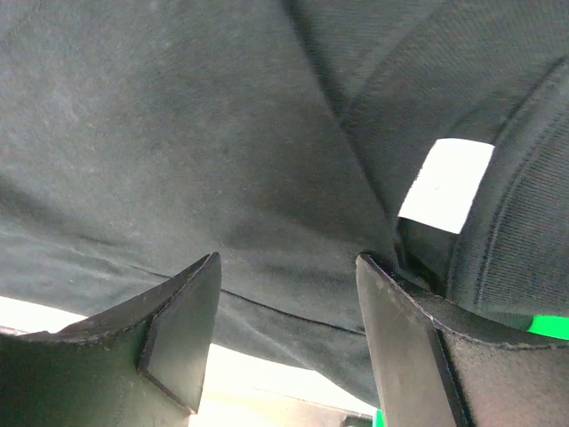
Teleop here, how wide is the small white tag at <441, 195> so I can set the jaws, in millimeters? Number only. 18
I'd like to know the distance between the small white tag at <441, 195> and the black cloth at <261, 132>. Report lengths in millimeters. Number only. 61
